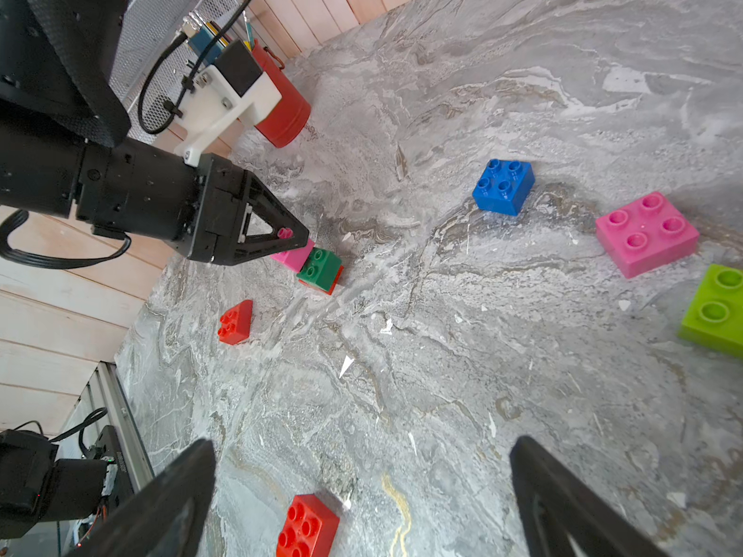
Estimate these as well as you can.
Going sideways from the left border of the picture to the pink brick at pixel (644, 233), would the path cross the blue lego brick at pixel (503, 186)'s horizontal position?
Yes
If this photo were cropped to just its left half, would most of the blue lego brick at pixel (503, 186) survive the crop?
No
